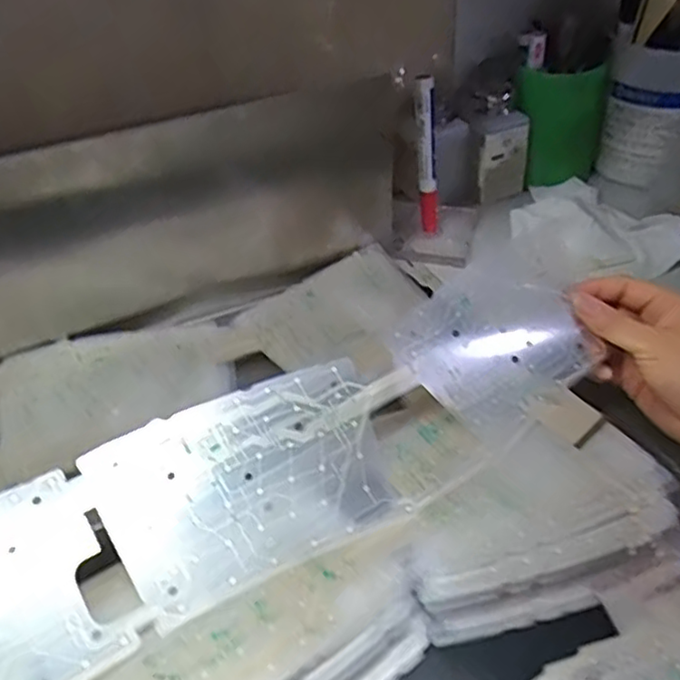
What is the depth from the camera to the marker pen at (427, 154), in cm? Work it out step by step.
Opposite edges: (423, 74), (429, 234)
Actual size across the view: about 13.9 cm
Apparent size = sqrt((429 - 423)^2 + (234 - 74)^2) = 160 px
Focal length: about 670 px
Depth = focal length * actual size / apparent size = 670 * 13.9 / 160 = 58.2 cm
